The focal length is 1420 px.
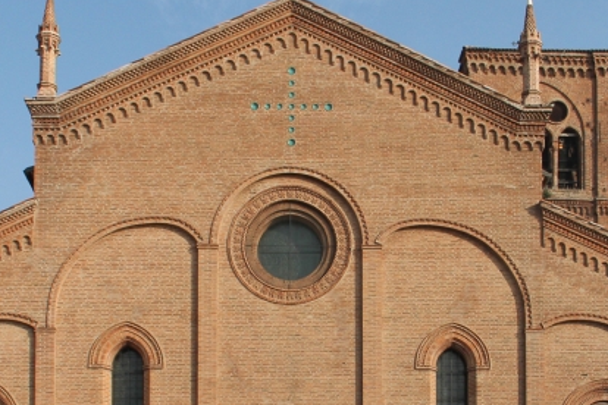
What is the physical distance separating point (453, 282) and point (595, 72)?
15394 millimetres

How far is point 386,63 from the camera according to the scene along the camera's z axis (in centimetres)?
3306

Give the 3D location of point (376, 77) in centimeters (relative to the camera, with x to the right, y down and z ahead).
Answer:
(168, -290, 3308)

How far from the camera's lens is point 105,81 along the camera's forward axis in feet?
109

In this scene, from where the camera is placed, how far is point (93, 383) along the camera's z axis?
104ft

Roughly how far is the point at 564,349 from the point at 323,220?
6168 millimetres

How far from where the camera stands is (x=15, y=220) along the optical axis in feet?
106

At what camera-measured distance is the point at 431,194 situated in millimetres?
32430

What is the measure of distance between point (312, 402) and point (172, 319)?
3.67m

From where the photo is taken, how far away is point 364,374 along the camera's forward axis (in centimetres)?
3129

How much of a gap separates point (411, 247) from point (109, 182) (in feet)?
23.3

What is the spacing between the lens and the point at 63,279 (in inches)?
1269

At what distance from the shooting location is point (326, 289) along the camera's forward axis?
32000 millimetres

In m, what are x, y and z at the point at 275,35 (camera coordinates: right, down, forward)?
(-0.66, -3.87, 33.34)

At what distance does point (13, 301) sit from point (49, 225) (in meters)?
1.91

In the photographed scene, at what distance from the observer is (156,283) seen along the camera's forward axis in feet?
106

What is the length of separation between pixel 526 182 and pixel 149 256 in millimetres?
8754

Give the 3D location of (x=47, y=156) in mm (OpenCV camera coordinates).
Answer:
(-5933, -1067, 33098)
